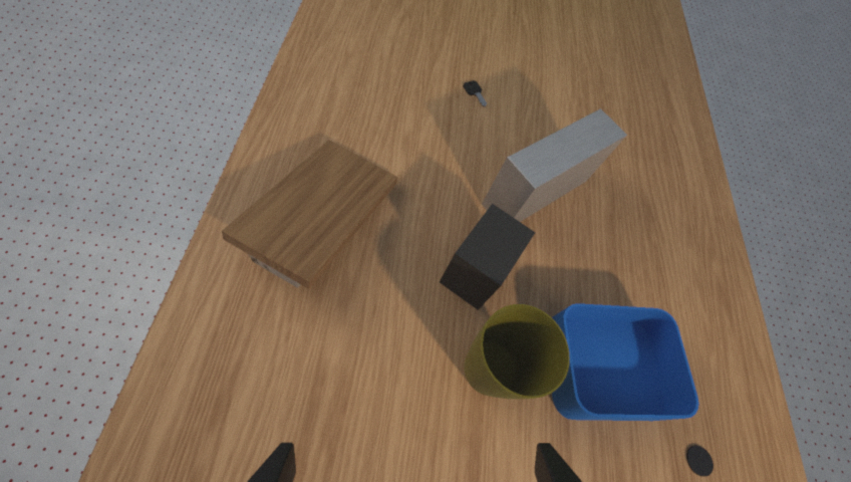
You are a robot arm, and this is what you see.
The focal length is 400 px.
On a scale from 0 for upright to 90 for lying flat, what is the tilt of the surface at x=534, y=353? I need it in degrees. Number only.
7

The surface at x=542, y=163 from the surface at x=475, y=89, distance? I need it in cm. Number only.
18

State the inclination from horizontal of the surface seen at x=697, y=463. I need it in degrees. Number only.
0

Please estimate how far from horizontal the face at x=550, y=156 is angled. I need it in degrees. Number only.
0

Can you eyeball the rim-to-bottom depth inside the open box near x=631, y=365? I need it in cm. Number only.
4

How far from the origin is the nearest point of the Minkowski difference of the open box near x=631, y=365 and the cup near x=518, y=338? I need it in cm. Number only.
3

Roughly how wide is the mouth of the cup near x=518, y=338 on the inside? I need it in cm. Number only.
6

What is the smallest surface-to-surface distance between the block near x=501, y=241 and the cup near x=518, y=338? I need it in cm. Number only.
2

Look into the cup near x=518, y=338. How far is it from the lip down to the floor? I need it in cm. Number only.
7

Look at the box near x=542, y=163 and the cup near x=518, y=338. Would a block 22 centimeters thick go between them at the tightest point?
Nope

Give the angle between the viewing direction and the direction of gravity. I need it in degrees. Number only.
28

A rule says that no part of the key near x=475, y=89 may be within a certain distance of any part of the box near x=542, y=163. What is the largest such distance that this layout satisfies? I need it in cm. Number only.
10

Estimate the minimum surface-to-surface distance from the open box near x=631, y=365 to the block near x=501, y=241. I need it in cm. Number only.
6

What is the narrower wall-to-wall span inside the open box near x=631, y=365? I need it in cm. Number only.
8

